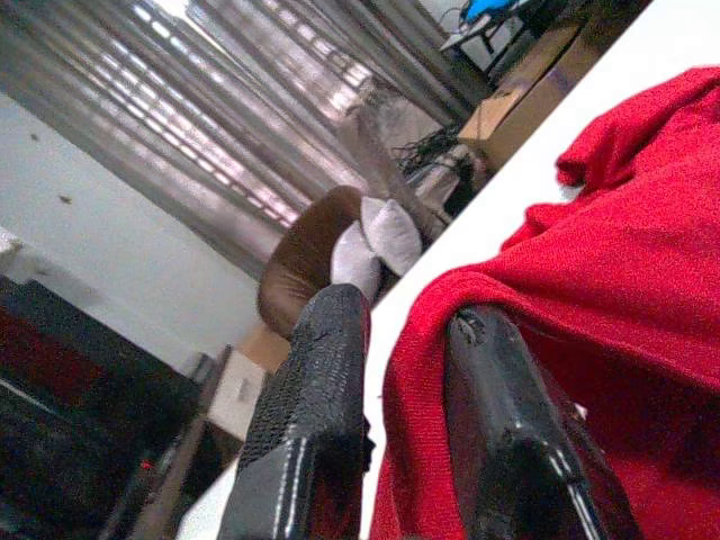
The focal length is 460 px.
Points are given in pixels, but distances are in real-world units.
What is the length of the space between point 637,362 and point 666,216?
0.133 ft

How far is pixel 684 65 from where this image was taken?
38.7cm

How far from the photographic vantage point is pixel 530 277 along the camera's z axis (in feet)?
0.307

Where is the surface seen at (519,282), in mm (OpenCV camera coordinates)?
(32, 2, 94)

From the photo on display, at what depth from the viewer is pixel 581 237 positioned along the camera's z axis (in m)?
0.102

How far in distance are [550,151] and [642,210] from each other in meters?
0.425

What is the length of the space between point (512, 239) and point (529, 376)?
1.131 feet

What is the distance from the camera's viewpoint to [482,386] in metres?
0.065

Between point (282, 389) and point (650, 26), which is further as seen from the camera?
point (650, 26)

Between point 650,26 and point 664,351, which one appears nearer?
point 664,351

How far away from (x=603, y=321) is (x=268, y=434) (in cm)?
7.0

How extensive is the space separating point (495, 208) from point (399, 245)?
821 millimetres

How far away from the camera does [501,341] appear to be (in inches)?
2.81

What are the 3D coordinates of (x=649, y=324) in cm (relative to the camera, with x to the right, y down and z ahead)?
(5.8, 1.1, 9.1)

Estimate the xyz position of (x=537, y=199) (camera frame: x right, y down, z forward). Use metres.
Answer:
(0.172, -0.072, 0.448)

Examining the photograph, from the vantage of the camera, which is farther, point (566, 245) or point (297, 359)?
point (566, 245)

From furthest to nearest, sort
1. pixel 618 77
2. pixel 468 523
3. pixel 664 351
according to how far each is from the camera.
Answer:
pixel 618 77 → pixel 664 351 → pixel 468 523

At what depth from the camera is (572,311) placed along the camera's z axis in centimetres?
9.2

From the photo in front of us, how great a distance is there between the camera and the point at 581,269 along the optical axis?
0.094 metres

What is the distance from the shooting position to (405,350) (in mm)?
83

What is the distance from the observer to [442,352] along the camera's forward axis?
0.268 feet

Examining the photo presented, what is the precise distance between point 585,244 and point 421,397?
0.169 ft

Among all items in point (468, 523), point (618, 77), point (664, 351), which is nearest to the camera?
point (468, 523)
